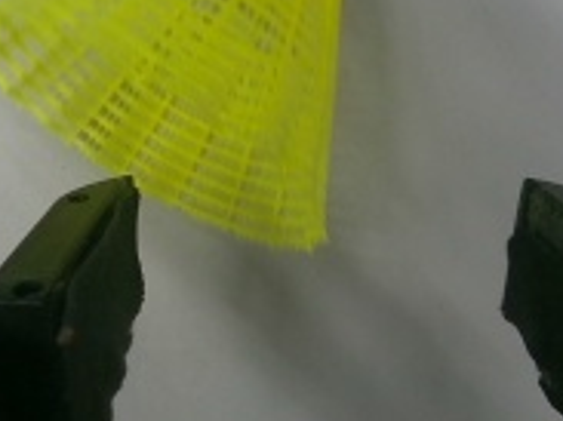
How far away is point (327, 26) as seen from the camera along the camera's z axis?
0.375 feet

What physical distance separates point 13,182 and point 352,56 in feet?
0.244

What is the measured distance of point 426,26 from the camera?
0.138m

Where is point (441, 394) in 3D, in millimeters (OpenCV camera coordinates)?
(34, 39, 145)

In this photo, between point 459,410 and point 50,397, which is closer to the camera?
point 50,397

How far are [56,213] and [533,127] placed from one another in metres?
0.101

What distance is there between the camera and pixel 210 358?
141 mm

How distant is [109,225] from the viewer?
0.279 ft

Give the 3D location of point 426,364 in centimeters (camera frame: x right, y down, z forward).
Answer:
(3.0, 3.2, 14.4)

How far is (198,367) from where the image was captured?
0.141 meters

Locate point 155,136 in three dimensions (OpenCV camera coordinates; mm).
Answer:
(-25, -15, 131)

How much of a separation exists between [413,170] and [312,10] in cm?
4.4

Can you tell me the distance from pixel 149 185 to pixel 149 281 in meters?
0.020

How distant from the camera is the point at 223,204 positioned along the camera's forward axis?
0.134 meters

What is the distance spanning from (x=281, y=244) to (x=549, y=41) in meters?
0.070

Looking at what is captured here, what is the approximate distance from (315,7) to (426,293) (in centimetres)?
6.5

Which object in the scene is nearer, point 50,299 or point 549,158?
point 50,299

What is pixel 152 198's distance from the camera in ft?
0.448

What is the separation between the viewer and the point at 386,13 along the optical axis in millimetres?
138

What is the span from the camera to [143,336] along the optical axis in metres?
0.140

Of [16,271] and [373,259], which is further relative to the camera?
[373,259]
